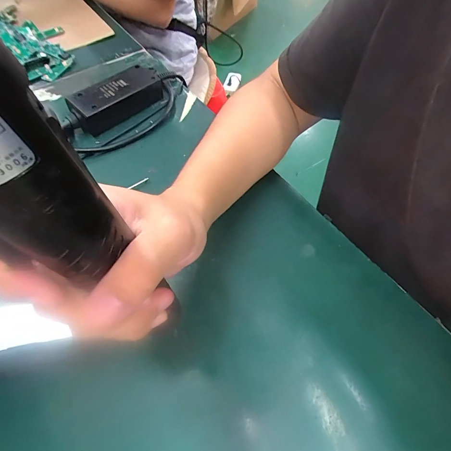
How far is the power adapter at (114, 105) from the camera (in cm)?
39.0
